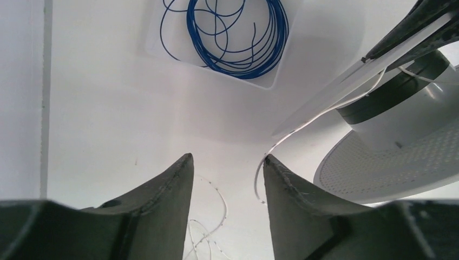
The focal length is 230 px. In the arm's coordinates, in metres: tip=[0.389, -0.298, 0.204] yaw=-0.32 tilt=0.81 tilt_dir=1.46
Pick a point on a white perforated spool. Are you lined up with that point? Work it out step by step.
White perforated spool: pixel (368, 176)
Going straight down, the gripper lands at: (258, 131)
Gap right in the picture: about 0.094 m
Gap up in the picture: about -0.015 m
Picture right, in the arm's axes = (cos(yaw), sin(yaw)) = (cos(-0.32), sin(-0.32)) = (0.949, -0.315)
Picture up, in the arm's axes = (-sin(yaw), cos(yaw)) = (0.315, 0.949)
Move = gap right * picture right + gap up * picture up = 0.094 * (0.949, -0.315) + (-0.015) * (0.315, 0.949) = (0.084, -0.044) m
Target = tip + move = (0.389, -0.298) + (0.084, -0.044) = (0.473, -0.342) m
Distance to move = sqrt(0.084^2 + (-0.044)^2) = 0.095 m
Lined up (within 0.02 m)? 0.095 >= 0.02, so no
